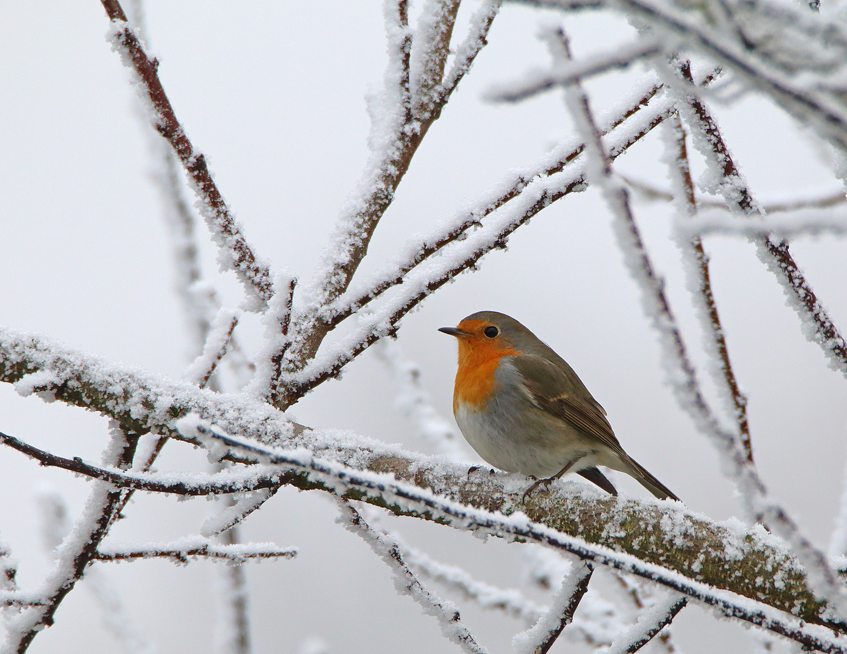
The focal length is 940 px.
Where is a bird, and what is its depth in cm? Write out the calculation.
Location: (533, 408)
Opposite edges: (440, 328), (679, 499)
Span in pixels = √((679 − 440)² + (499 − 328)²) = 294 px
True span ≈ 13.3 cm
Distance = focal length × true span / span in pixels = 940 × 13.3 / 294 = 42.5 cm
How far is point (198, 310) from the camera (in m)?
0.377
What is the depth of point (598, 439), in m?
0.424
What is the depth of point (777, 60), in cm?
16.3
